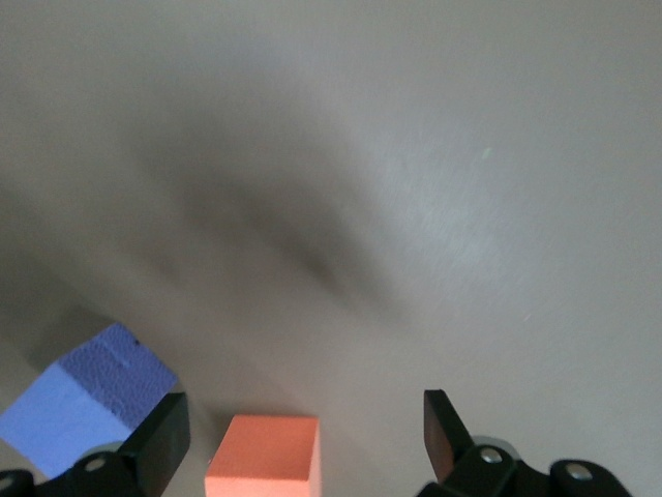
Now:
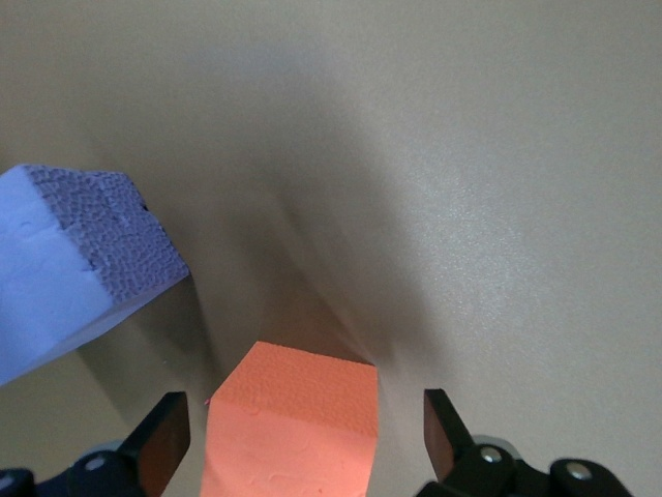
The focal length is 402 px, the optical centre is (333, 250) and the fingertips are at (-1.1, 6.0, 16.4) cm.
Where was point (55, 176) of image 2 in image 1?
[76, 358]
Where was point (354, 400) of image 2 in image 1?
[298, 451]
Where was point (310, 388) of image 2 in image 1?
[269, 450]
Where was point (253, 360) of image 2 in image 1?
[232, 435]
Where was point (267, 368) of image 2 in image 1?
[241, 439]
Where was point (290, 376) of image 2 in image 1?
[256, 442]
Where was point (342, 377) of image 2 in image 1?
[292, 434]
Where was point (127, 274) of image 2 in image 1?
[137, 407]
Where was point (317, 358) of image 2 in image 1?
[275, 421]
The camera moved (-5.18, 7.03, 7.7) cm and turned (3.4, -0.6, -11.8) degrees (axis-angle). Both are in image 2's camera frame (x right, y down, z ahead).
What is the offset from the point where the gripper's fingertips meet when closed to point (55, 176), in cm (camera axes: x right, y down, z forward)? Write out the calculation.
In image 1: (76, 358)
Lens distortion: small
Corrected for the turn = (76, 358) rotated by (-3.4, 0.6, 11.8) degrees = (59, 328)
Disparity in y = 328 − 176 = 152 px
Pixels from centre = 328 − 250 = 78 px
Depth = (focal length × move down − pixels from centre × move ahead) / disparity = (402 × 7.03 − 78 × 7.7) / 152 = (2826.06 − 600.6) / 152 = 2225.46 / 152 = 14.6 cm
Right of the camera = (x − centre x) × depth / focal length = (55 − 333) × 14.6 / 402 = -10.1 cm
Down from the camera = (y − centre y) × depth / focal length = (176 − 250) × 14.6 / 402 = -2.7 cm
From the fingertips = (right, down, depth) − fingertips = (-10.1, -2.7, 14.6) − (-1.1, 6.0, 16.4) = (-9.0, -8.7, -1.8) cm
Between the fingers? no
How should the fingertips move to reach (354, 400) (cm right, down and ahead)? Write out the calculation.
In image 1: (298, 451)
Lens distortion: small
Corrected for the turn = (298, 451) rotated by (-3.4, 0.6, 11.8) degrees = (257, 470)
Disparity in x = 257 − 354 = -97 px
Pixels from centre = 257 − 333 = -76 px
Depth = (focal length × move right − pixels from centre × move ahead) / disparity = (402 × (-5.18) − (-76) × 7.7) / (-97) = (-2082.36 − (-585.2)) / (-97) = -1497.16 / (-97) = 15.4 cm
Right of the camera = (x − centre x) × depth / focal length = (354 − 333) × 15.4 / 402 = 0.8 cm
Down from the camera = (y − centre y) × depth / focal length = (400 − 250) × 15.4 / 402 = 5.7 cm
From the fingertips = (right, down, depth) − fingertips = (0.8, 5.7, 15.4) − (-1.1, 6.0, 16.4) = (1.9, -0.3, -1.0) cm
Between the fingers? yes
